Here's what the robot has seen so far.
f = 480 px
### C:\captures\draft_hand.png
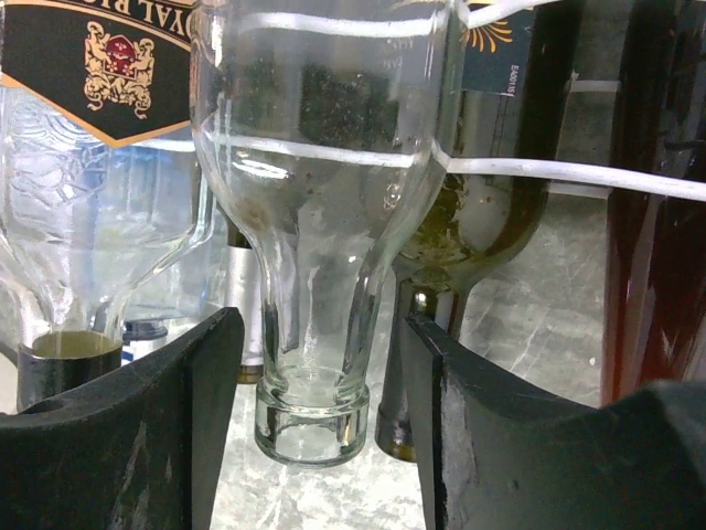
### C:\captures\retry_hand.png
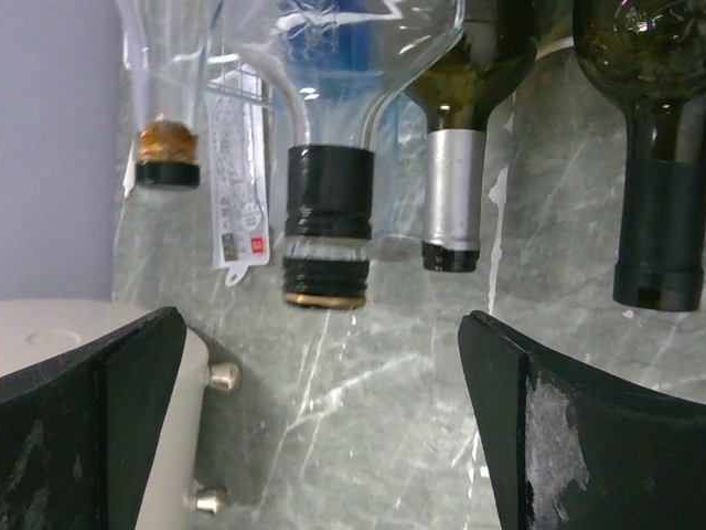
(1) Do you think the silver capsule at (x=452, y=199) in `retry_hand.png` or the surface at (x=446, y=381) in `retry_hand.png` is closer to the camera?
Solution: The silver capsule at (x=452, y=199) in `retry_hand.png`, I think.
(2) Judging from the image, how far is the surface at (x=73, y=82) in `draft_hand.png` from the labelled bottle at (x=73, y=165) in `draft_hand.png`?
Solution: Approximately 1.9 cm.
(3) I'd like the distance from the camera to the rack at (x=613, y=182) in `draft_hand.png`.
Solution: Depth: 10.6 cm.
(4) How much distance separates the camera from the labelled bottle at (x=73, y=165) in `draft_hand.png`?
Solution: It's 11.1 cm away.
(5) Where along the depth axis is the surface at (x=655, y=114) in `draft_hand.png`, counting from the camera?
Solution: 14.5 cm or so.
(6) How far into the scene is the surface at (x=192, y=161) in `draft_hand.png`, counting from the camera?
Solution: About 13.0 cm.
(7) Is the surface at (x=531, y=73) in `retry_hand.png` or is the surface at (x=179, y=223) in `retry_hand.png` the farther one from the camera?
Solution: The surface at (x=179, y=223) in `retry_hand.png`, by depth.
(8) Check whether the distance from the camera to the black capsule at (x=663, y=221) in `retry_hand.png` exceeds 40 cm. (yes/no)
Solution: no
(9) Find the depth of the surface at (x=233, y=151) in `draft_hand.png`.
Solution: I'd say 10.1 cm.
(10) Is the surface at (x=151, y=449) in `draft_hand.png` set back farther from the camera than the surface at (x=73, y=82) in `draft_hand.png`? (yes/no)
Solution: no
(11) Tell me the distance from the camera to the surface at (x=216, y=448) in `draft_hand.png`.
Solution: It's roughly 12.1 cm from the lens.
